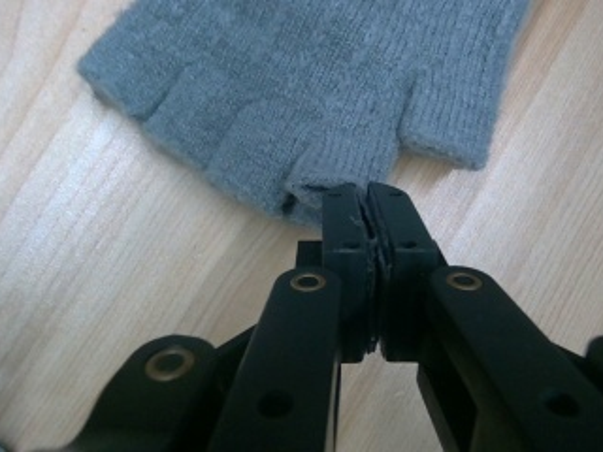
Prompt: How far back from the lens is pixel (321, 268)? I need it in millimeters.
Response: 81 millimeters

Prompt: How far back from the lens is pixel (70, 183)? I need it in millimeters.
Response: 130 millimeters

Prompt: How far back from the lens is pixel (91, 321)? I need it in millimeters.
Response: 128 millimeters

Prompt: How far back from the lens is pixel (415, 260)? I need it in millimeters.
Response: 81 millimeters

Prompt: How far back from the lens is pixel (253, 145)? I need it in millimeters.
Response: 124 millimeters

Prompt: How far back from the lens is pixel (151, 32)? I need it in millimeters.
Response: 130 millimeters

